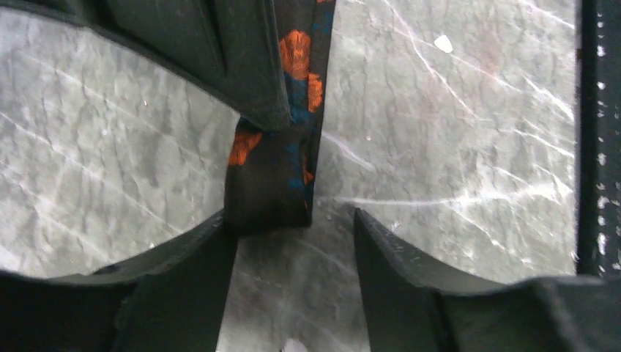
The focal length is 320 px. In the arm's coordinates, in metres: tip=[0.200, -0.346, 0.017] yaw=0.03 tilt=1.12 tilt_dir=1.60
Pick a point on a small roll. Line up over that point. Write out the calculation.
Small roll: pixel (271, 183)
Where the gripper would land: (296, 215)
Offset right in the image ≈ -0.009 m
Offset up in the image ≈ 0.009 m
Image right, in the arm's axes = (cos(yaw), sin(yaw)) = (cos(0.03), sin(0.03)) = (1.000, 0.030)
Image up, in the arm's axes = (-sin(yaw), cos(yaw)) = (-0.030, 1.000)
Move = offset right * image right + offset up * image up = -0.009 * (1.000, 0.030) + 0.009 * (-0.030, 1.000) = (-0.009, 0.009) m
Goal = tip + move = (0.200, -0.346) + (-0.009, 0.009) = (0.191, -0.337) m
Distance to move = sqrt((-0.009)^2 + 0.009^2) = 0.013 m
Lined up before moving (within 0.02 m)? 0.013 < 0.02, so yes
